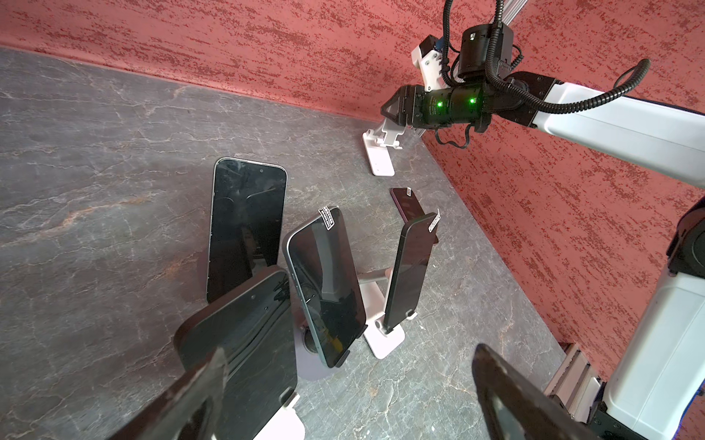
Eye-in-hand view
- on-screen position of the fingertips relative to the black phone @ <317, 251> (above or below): below
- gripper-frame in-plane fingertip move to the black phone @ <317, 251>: 3cm to the left, 4cm down
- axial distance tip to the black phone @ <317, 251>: 13cm
